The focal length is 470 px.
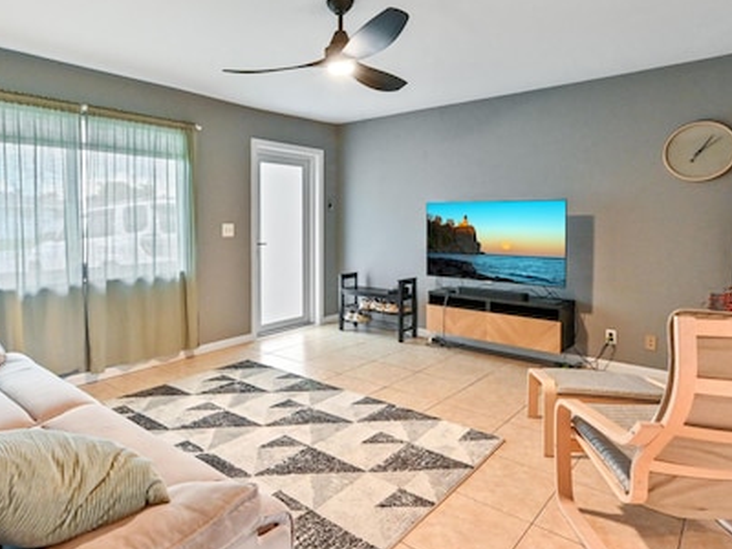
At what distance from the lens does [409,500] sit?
224cm

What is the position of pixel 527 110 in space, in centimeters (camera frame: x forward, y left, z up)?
(423, -143, 149)

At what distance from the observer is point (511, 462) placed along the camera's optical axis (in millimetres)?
2605

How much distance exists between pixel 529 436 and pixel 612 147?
2.43 metres

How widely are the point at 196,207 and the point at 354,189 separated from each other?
6.54 ft

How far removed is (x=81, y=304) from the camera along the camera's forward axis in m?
3.40

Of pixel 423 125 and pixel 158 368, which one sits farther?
pixel 423 125

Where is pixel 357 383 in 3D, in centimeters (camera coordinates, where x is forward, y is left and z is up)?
(367, 8, -81)

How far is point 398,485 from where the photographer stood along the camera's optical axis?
7.70 feet

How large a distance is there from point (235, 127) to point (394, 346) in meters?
2.65

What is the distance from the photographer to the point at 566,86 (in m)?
4.01

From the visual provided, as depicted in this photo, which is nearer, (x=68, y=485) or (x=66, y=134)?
(x=68, y=485)

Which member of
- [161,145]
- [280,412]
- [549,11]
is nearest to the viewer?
[549,11]

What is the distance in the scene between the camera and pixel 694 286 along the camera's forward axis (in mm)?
3686

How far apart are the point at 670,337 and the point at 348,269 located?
4379 millimetres

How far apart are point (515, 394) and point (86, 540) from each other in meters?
3.03

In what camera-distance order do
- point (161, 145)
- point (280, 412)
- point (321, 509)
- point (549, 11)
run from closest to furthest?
point (321, 509) < point (549, 11) < point (280, 412) < point (161, 145)

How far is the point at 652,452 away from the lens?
161cm

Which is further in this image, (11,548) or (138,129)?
(138,129)

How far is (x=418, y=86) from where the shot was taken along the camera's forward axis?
3.99 m

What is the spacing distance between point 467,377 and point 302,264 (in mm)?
2409

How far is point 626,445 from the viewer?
161cm

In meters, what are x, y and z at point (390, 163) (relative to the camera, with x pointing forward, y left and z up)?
(5.15, -0.25, 1.24)
